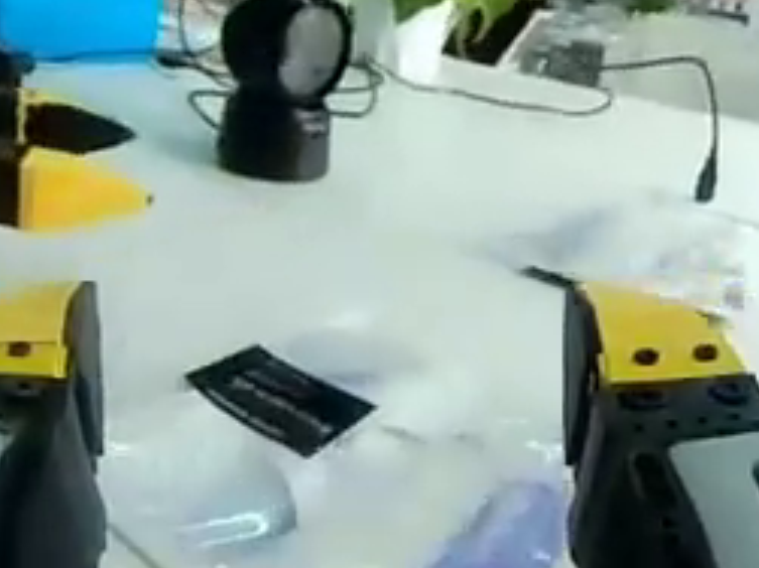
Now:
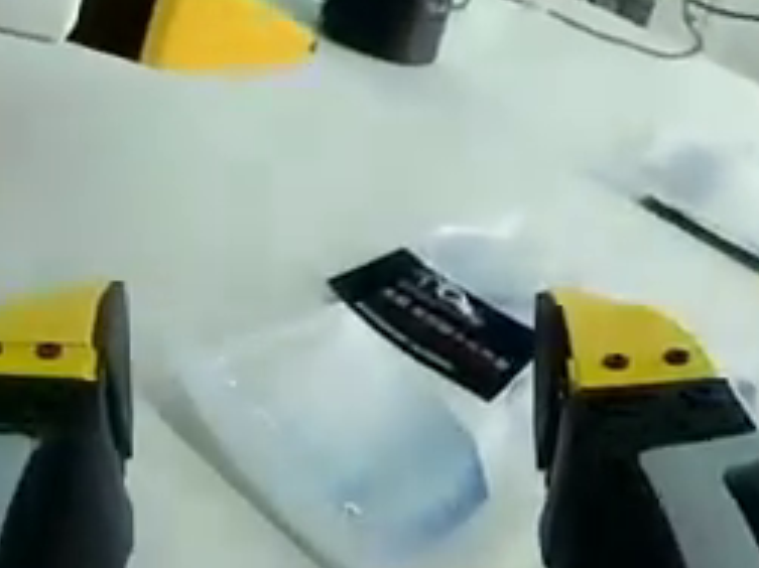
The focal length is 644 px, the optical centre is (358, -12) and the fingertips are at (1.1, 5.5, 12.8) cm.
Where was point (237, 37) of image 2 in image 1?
[88, 201]
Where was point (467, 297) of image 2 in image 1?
[308, 379]
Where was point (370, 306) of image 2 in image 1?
[219, 392]
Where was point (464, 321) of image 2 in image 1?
[300, 398]
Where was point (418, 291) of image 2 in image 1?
[265, 378]
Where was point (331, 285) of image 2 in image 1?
[187, 378]
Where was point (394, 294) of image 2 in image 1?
[242, 381]
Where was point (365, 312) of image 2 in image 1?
[214, 396]
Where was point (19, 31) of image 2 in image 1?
out of view
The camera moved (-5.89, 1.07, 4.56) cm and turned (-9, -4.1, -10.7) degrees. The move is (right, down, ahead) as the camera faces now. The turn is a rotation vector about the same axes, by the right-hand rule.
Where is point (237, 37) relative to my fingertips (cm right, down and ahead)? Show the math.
Match in image 1: (88, 201)
Lens distortion: too large to triangulate
Depth ≈ 17.6 cm
Right of the camera = (x - centre x) × depth / focal length = (237 - 358) × 17.6 / 644 = -3.3 cm
Down from the camera = (y - centre y) × depth / focal length = (37 - (-12)) × 17.6 / 644 = 1.3 cm
From the fingertips = (right, down, depth) - fingertips = (-3.3, 1.3, 17.6) - (1.1, 5.5, 12.8) = (-4.4, -4.2, 4.8) cm
Is that point where the fingertips would close? no
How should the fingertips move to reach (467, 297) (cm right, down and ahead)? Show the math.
Match in image 1: (308, 379)
Lens distortion: too large to triangulate
Depth ≈ 17.2 cm
Right of the camera ≈ 3.2 cm
Down from the camera ≈ 9.1 cm
From the fingertips = (right, down, depth) - fingertips = (3.2, 9.1, 17.2) - (1.1, 5.5, 12.8) = (2.1, 3.6, 4.4) cm
Is that point where the fingertips would close? no
